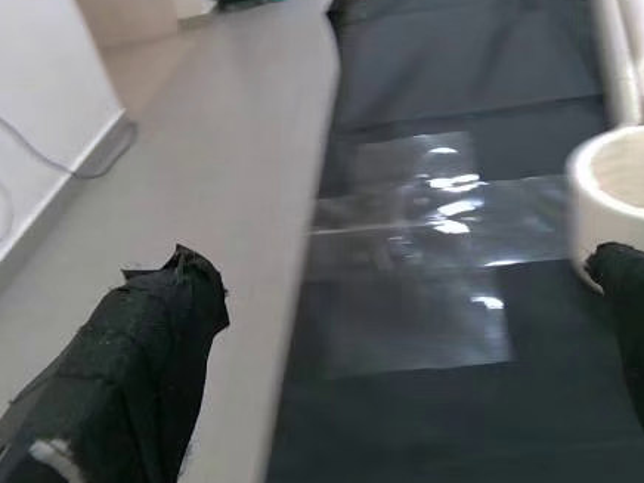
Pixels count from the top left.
Give me the depth of the surface at <86, 437>.
2.5 in
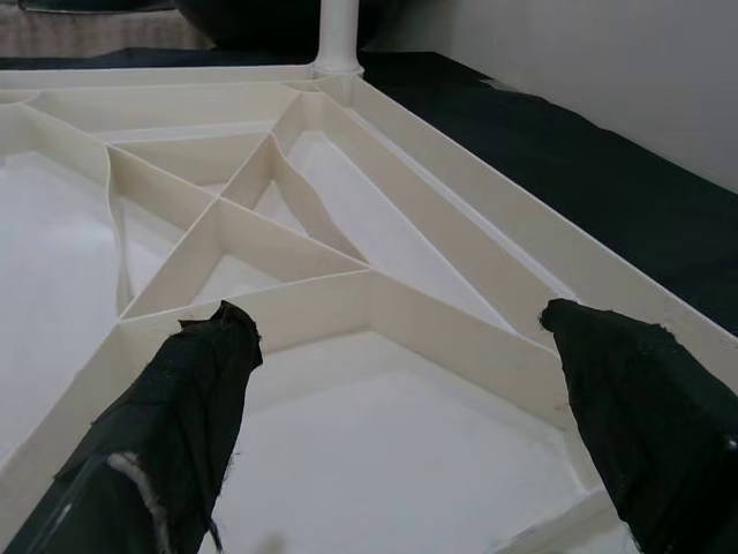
Give me the depth of the surface at <646, 488>.
2.8 in
